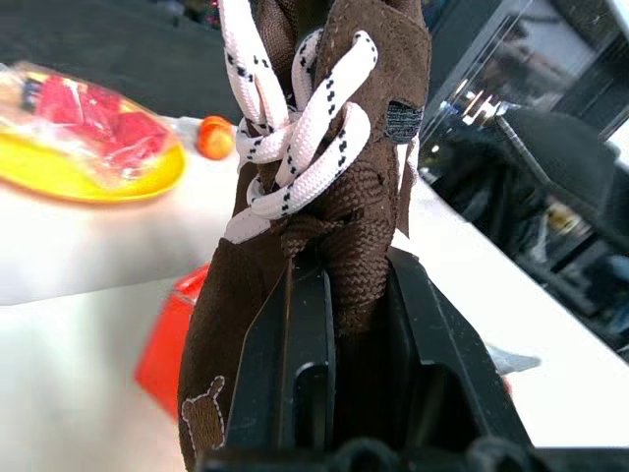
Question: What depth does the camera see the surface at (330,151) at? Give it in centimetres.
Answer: 7.1cm

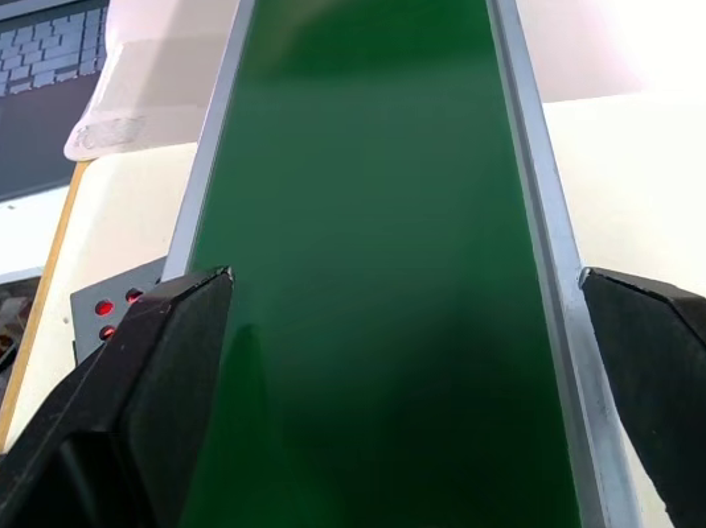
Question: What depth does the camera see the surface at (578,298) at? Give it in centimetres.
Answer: 10.9cm

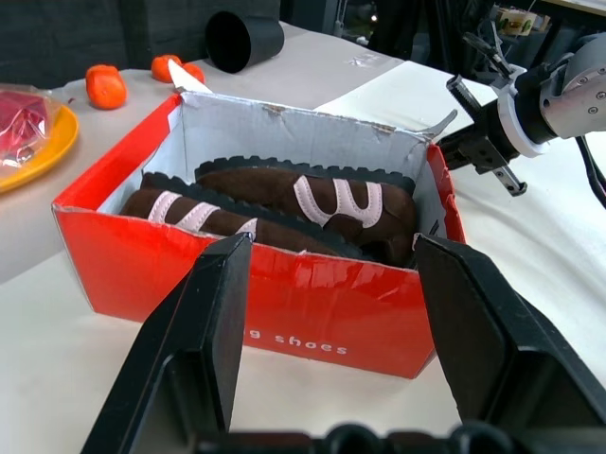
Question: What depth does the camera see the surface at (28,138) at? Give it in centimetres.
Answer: 29.7cm

